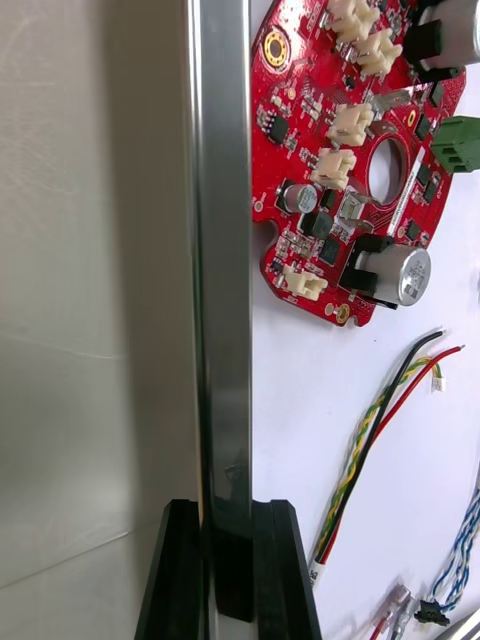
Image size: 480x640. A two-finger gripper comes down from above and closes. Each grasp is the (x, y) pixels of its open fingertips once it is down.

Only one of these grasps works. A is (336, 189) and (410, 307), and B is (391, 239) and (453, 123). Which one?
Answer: A

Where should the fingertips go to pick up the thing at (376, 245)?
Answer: [[357, 333], [390, 193]]

